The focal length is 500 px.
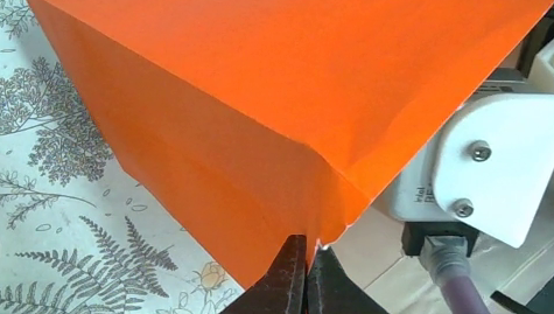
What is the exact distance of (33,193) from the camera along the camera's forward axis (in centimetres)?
33.6

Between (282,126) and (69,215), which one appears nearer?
(282,126)

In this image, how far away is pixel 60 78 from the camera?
35.5 centimetres

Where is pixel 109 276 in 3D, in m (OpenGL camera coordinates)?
(-0.110, -0.079, -0.336)

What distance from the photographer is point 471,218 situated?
139 millimetres

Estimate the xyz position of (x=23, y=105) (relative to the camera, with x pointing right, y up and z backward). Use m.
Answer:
(-0.167, 0.034, -0.346)

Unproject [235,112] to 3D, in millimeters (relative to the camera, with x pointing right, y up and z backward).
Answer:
(-11, 12, -140)

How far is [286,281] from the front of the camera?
103 mm

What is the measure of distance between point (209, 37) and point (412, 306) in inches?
5.76

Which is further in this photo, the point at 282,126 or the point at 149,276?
the point at 149,276

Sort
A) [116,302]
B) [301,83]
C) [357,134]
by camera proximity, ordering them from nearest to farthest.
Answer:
1. [357,134]
2. [301,83]
3. [116,302]

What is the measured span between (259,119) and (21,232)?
25.8 centimetres

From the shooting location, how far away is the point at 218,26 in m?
0.177

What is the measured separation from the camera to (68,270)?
331 millimetres

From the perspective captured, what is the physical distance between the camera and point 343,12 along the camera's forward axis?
160mm

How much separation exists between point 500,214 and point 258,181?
0.071 metres

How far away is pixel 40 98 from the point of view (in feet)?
1.148

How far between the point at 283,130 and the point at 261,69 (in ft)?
0.100

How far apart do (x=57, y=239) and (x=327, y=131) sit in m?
0.267

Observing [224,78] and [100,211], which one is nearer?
[224,78]

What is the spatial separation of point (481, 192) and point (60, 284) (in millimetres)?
283

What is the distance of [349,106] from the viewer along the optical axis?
130mm

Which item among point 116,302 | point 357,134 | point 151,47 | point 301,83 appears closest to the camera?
point 357,134
